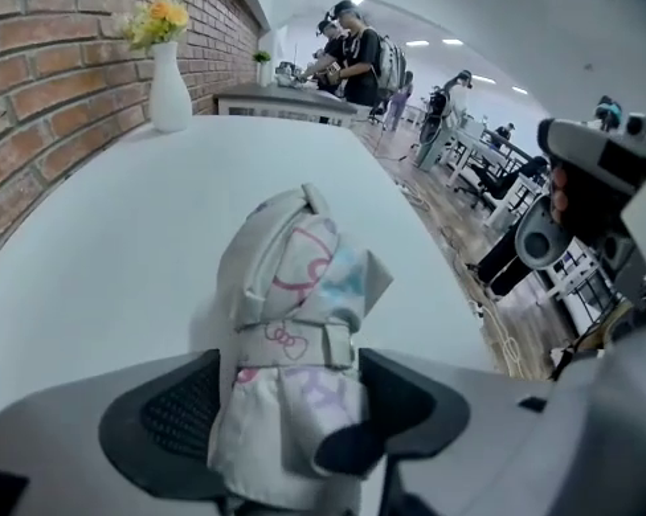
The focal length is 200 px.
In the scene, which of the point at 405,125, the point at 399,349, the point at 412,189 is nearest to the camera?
the point at 399,349

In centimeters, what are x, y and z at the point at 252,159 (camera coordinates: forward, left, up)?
(29.4, 11.3, 16.4)

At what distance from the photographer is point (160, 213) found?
17.3cm

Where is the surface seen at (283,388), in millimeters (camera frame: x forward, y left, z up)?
(63, 13, -46)

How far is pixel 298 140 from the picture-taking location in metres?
0.395

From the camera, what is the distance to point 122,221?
15.2 centimetres

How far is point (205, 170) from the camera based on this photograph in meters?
0.248

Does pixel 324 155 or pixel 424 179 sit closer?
pixel 324 155

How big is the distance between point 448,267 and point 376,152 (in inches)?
135.87

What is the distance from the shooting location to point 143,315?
108mm

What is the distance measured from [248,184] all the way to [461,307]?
0.289 m

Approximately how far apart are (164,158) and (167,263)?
0.819 feet

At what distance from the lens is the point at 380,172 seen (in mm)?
370

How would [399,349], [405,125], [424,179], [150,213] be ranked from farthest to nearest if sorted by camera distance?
[405,125], [424,179], [150,213], [399,349]

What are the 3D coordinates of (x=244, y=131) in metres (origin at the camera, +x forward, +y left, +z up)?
(0.385, 0.171, 0.290)

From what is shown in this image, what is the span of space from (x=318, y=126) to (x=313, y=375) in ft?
2.039

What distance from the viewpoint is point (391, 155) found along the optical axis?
125.62 inches

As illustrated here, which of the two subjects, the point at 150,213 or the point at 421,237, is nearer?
the point at 150,213

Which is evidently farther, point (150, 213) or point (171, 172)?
point (171, 172)

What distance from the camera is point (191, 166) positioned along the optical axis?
24.8cm

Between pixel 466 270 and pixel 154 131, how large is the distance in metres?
2.173

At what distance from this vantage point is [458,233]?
202.6 centimetres

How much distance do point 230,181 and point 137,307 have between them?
19.2 centimetres
